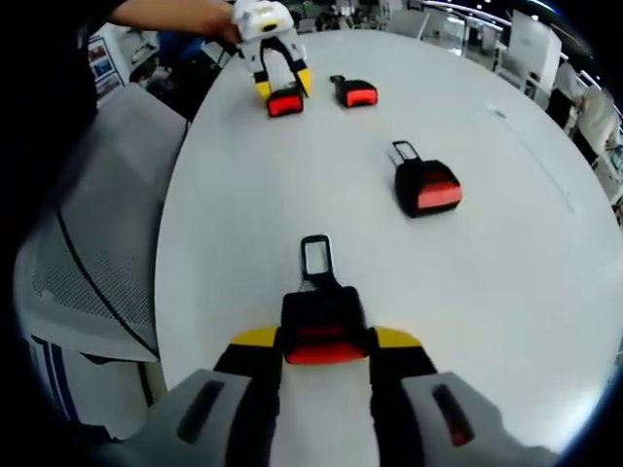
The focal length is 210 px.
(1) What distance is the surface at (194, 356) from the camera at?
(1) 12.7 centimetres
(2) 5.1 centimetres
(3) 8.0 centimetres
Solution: (1)
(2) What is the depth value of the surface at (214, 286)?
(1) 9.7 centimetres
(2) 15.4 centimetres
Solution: (2)
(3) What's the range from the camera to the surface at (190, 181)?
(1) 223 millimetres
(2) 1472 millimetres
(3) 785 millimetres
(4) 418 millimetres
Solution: (1)
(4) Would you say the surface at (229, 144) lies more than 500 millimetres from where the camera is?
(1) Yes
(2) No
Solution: (2)
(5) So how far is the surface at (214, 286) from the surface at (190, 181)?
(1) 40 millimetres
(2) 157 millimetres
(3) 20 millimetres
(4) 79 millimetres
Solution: (2)
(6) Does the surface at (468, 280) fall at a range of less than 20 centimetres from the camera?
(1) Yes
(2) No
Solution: (1)
